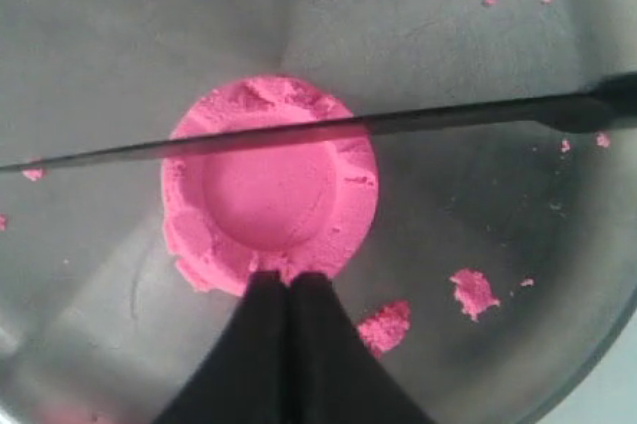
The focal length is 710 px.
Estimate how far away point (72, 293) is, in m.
0.216
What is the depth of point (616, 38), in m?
0.239
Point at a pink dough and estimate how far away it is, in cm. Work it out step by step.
Pixel: (472, 285)
Endpoints: (460, 270), (483, 310)
Apparent span = sqrt((483 - 460)^2 + (310 - 270)^2) = 46 px
Real span: about 1.4 cm
Depth = focal length * real span / apparent span = 710 * 1.4 / 46 = 21.6 cm
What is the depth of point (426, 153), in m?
0.231
